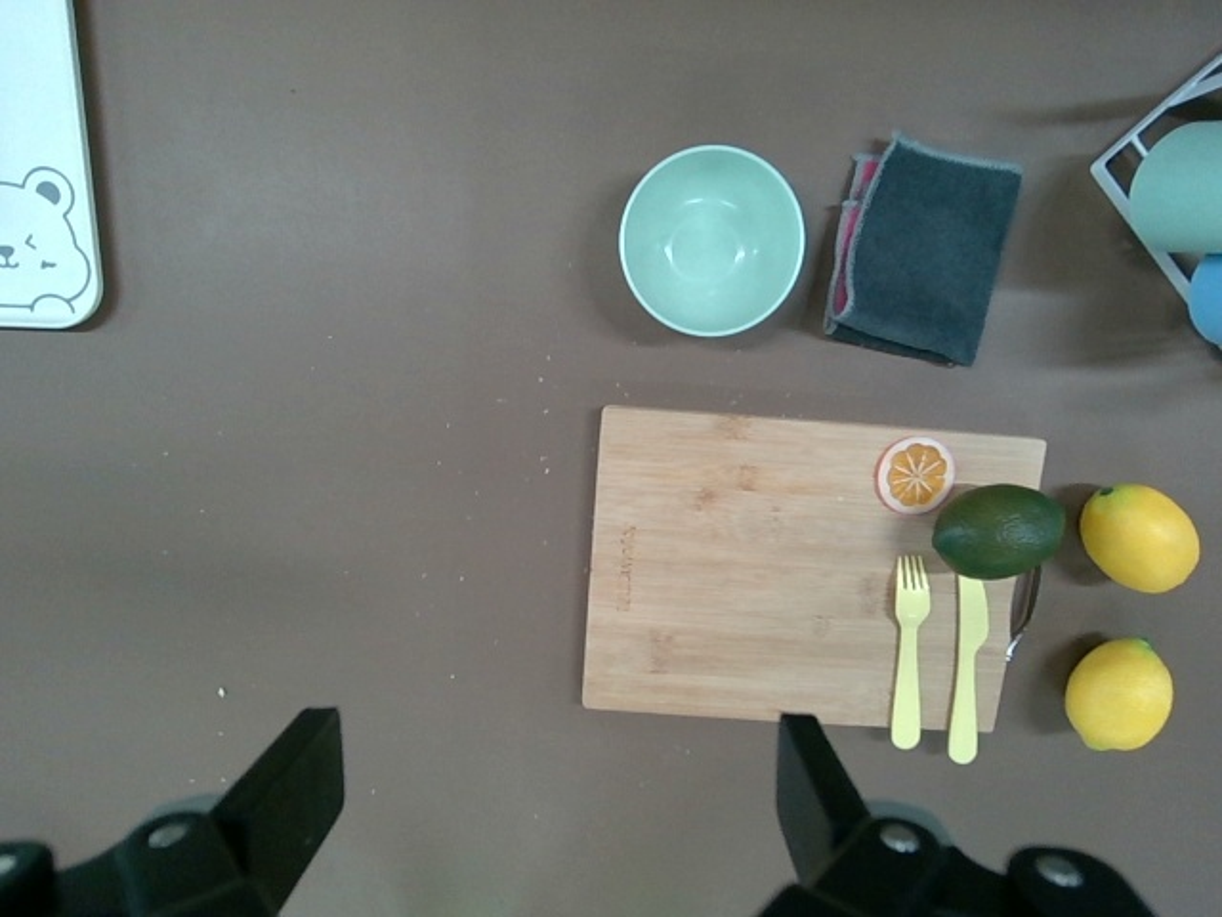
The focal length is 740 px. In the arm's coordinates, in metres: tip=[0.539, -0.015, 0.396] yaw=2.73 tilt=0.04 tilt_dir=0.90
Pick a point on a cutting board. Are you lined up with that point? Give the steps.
Cutting board: pixel (749, 545)
Where the gripper would land: (601, 460)
Gap right in the picture: about 0.109 m
Gap up in the picture: about -0.066 m
Picture right, in the arm's axes = (cos(yaw), sin(yaw)) = (cos(2.73), sin(2.73)) = (-0.916, 0.400)
Picture up, in the arm's axes = (-sin(yaw), cos(yaw)) = (-0.400, -0.916)
Move = gap right * picture right + gap up * picture up = 0.109 * (-0.916, 0.400) + (-0.066) * (-0.400, -0.916) = (-0.073, 0.104) m
Goal = tip + move = (0.539, -0.015) + (-0.073, 0.104) = (0.466, 0.089) m
Length of the move = sqrt((-0.073)^2 + 0.104^2) = 0.127 m
Lined up (within 0.02 m)? 0.127 >= 0.02, so no
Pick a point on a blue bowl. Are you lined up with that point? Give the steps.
Blue bowl: pixel (711, 230)
Where the gripper would land: (601, 460)
Gap right in the picture: about 0.079 m
Gap up in the picture: about 0.162 m
Picture right, in the arm's axes = (cos(yaw), sin(yaw)) = (cos(2.73), sin(2.73)) = (-0.916, 0.400)
Picture up, in the arm's axes = (-sin(yaw), cos(yaw)) = (-0.400, -0.916)
Move = gap right * picture right + gap up * picture up = 0.079 * (-0.916, 0.400) + 0.162 * (-0.400, -0.916) = (-0.137, -0.117) m
Goal = tip + move = (0.539, -0.015) + (-0.137, -0.117) = (0.402, -0.132) m
Length of the move = sqrt((-0.137)^2 + (-0.117)^2) = 0.180 m
Lined up (within 0.02 m)? 0.180 >= 0.02, so no
